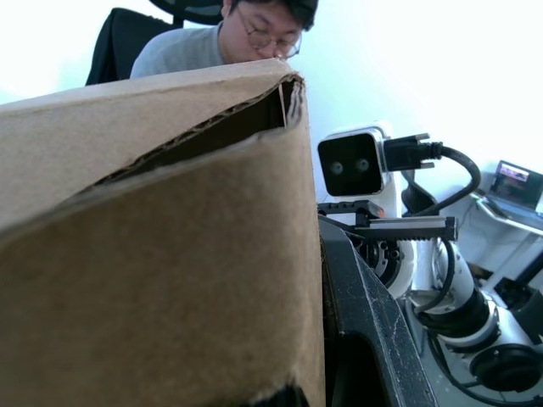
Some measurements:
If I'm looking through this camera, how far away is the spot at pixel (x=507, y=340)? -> Approximately 31.0 centimeters
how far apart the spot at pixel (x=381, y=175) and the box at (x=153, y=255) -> Approximately 18.1 centimeters
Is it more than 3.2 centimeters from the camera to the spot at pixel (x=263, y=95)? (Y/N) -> Y
